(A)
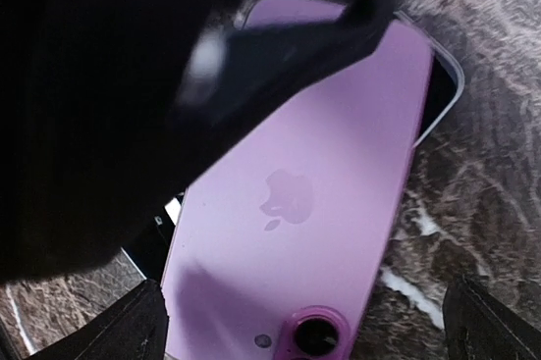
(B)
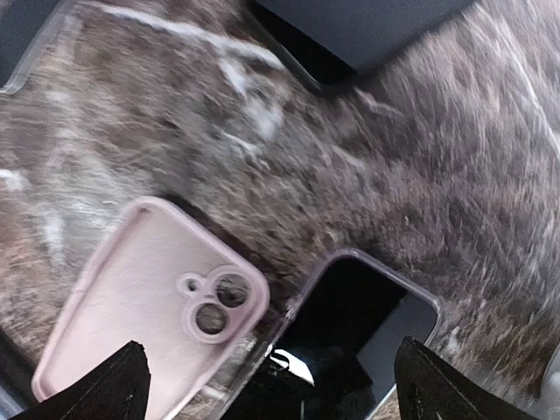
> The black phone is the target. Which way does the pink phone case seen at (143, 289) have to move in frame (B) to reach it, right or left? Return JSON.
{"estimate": "right"}
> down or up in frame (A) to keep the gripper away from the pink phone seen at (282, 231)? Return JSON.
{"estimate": "down"}
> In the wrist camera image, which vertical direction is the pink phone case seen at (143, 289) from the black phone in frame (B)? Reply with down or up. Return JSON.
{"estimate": "up"}
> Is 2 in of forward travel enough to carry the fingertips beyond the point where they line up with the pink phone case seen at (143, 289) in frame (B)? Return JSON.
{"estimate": true}
